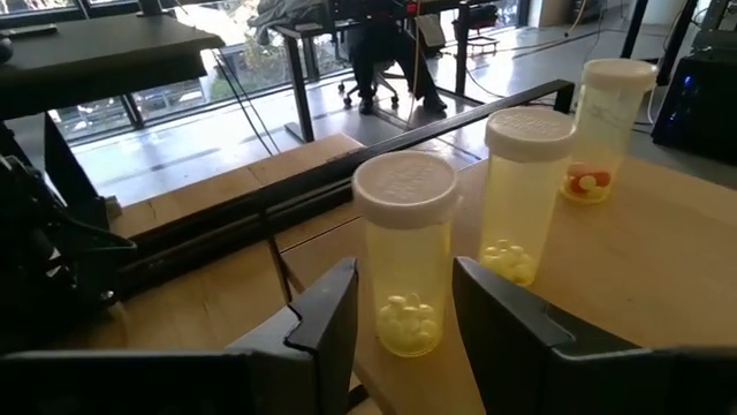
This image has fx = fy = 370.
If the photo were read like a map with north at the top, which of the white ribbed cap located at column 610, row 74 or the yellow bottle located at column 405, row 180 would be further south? the yellow bottle
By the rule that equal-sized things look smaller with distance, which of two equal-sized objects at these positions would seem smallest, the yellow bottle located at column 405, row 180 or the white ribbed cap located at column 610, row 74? the white ribbed cap
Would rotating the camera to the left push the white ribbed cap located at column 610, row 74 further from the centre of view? yes
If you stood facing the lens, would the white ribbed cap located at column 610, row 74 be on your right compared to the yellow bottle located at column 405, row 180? no
